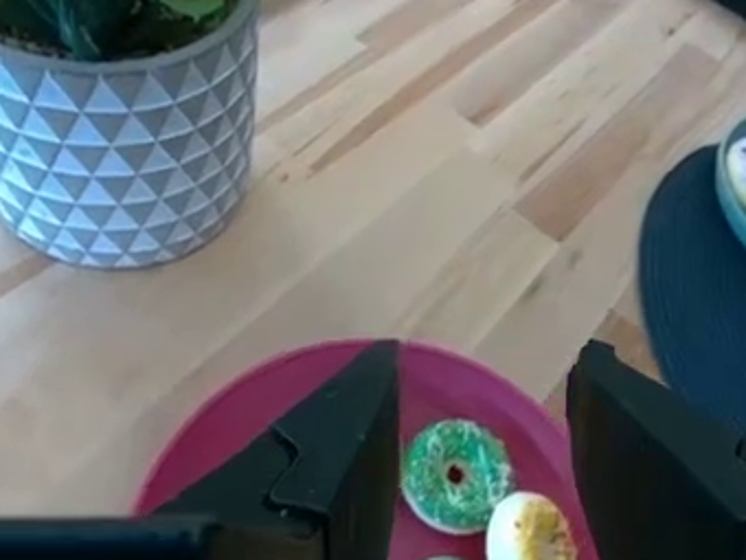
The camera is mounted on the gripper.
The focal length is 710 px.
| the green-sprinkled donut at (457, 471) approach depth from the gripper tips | 0.167 m |
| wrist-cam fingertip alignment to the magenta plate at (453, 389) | left by 0.001 m / down by 0.117 m |
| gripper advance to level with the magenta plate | 0.197 m |
